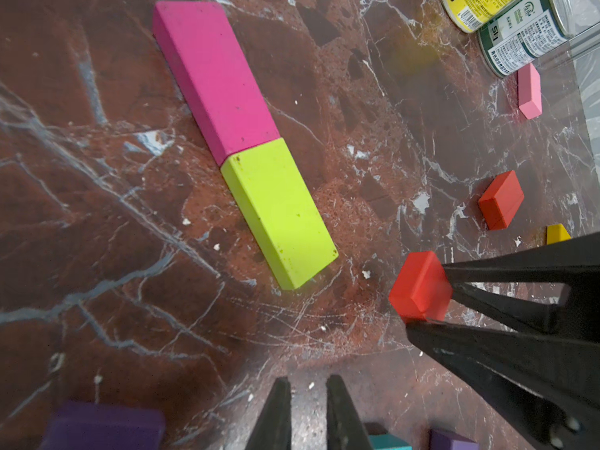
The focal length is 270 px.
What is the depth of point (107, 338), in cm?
9.2
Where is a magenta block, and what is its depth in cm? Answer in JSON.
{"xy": [193, 32], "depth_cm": 10.9}
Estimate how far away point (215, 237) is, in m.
0.12
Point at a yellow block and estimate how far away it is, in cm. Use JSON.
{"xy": [554, 231], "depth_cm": 31.8}
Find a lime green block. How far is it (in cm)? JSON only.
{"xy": [270, 191], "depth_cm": 11.6}
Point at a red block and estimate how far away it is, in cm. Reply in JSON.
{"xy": [421, 291], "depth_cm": 12.9}
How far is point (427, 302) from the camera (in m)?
0.13
